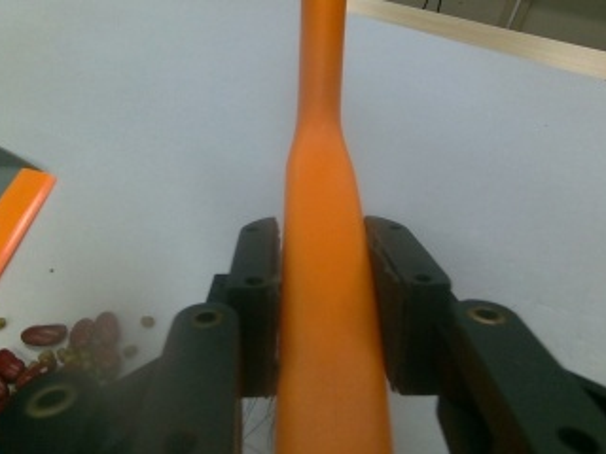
**Tell me how far into the scene the orange brush handle at (328, 284) sits, measured from the camera. (in centimetres) Just the number.**
8.6

**What is the depth value of point (391, 350)? (in centimetres) Just the number.**
8.0

**What's the z-distance of point (366, 275) from the camera? (in centimetres) Just the number.**
9.0

**Out of point (21, 150) and point (438, 330), which is closer in?**
point (438, 330)

**Measure how far point (21, 150) and the orange brush handle at (328, 284) are from each other. (in centimetres) Just the number.**
22.6

**Which is farther away in this picture, point (260, 309) or point (430, 226)?**
point (430, 226)

